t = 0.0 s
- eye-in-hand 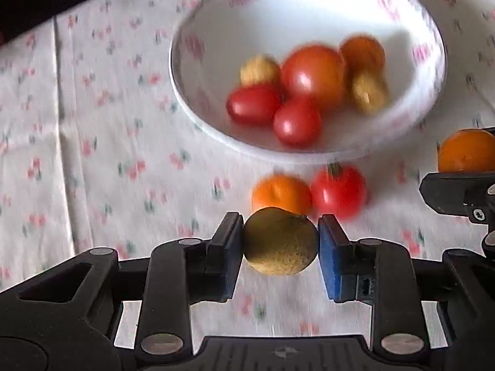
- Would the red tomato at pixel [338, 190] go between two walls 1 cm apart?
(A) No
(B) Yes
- A
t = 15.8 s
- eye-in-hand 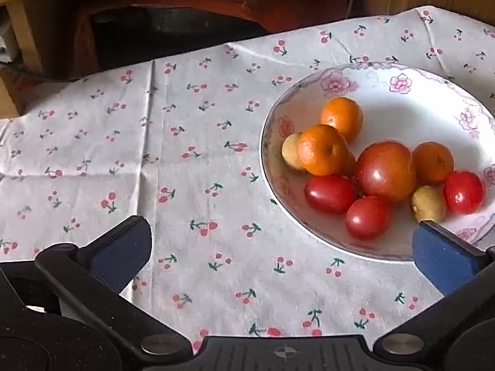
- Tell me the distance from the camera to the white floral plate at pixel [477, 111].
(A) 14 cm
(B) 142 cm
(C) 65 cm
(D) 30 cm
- D
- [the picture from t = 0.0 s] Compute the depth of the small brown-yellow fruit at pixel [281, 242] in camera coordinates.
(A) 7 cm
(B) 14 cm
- B
